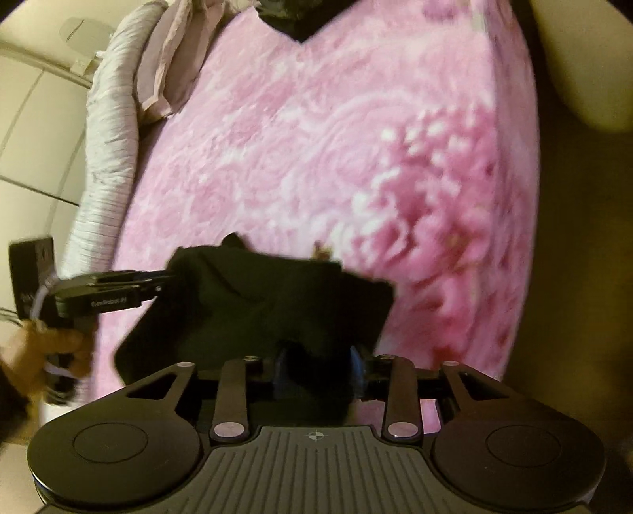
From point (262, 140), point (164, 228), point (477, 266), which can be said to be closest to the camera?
point (477, 266)

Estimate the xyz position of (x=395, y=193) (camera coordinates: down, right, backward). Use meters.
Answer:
(-0.068, 0.070, -0.227)

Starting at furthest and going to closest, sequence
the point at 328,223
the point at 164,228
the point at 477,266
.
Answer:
the point at 164,228 > the point at 328,223 > the point at 477,266

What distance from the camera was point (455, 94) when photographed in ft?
0.69

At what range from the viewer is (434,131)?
0.22 metres

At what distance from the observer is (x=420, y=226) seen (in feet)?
0.69

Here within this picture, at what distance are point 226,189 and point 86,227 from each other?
1.768ft

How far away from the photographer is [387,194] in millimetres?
230

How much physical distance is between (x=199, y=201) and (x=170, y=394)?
1.389 feet

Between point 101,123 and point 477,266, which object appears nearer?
point 477,266

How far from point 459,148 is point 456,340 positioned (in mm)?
155

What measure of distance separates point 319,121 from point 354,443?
13.30 inches

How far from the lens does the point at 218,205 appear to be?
395mm

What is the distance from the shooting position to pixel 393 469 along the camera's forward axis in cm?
4.4

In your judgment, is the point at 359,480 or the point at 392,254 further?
the point at 392,254

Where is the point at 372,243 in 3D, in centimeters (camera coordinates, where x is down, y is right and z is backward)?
(-2.5, 5.0, -22.9)

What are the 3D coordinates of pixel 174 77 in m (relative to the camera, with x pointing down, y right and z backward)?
(-0.548, -0.377, -0.602)

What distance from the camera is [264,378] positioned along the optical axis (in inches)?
3.43

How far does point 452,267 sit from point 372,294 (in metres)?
0.07

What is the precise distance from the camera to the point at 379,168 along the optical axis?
0.795 ft

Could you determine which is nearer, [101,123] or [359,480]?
[359,480]

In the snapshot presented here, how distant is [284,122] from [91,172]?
23.14 inches

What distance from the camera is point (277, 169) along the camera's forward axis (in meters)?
0.33
